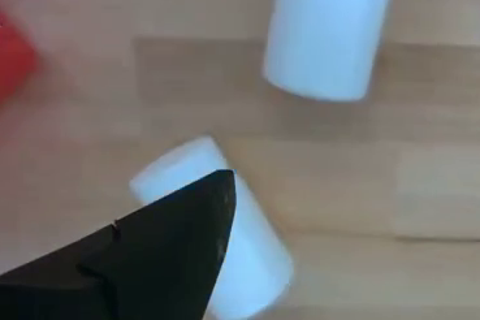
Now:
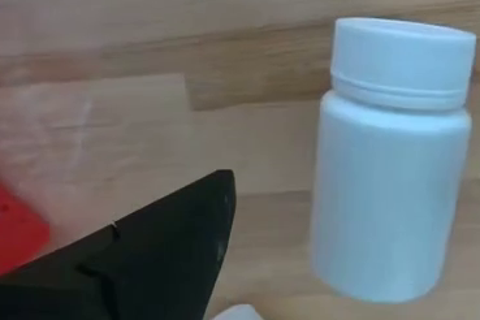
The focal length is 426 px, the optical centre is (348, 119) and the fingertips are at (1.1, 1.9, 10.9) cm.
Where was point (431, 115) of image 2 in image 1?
out of view
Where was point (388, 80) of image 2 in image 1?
out of view
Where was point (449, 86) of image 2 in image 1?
out of view
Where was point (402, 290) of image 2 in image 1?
[340, 90]
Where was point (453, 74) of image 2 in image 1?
out of view
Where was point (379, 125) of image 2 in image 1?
out of view
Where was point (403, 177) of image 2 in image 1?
out of view
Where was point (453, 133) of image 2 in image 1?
out of view
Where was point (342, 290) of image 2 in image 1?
[292, 88]
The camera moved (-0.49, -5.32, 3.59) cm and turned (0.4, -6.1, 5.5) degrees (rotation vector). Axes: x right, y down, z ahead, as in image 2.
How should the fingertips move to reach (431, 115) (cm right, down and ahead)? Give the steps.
In image 1: out of view, so can't triangulate
Depth by eye ≈ 9.9 cm
Right of the camera = (x − centre x) × depth ÷ focal length = (431 − 348) × 9.9 ÷ 426 = 1.9 cm
Down from the camera = (y − centre y) × depth ÷ focal length = (115 − 119) × 9.9 ÷ 426 = -0.1 cm
Offset = (right, down, depth) − fingertips = (1.9, -0.1, 9.9) − (1.1, 1.9, 10.9) = (0.8, -2.0, -1.0) cm
Would closing now pinch that exact spot? no
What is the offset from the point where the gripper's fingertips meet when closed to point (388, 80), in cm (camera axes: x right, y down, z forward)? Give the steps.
In image 1: out of view, so can't triangulate
Depth by eye ≈ 9.6 cm
Right of the camera = (x − centre x) × depth ÷ focal length = (388 − 348) × 9.6 ÷ 426 = 0.9 cm
Down from the camera = (y − centre y) × depth ÷ focal length = (80 − 119) × 9.6 ÷ 426 = -0.9 cm
Offset = (right, down, depth) − fingertips = (0.9, -0.9, 9.6) − (1.1, 1.9, 10.9) = (-0.2, -2.8, -1.3) cm
Would closing now pinch that exact spot? no
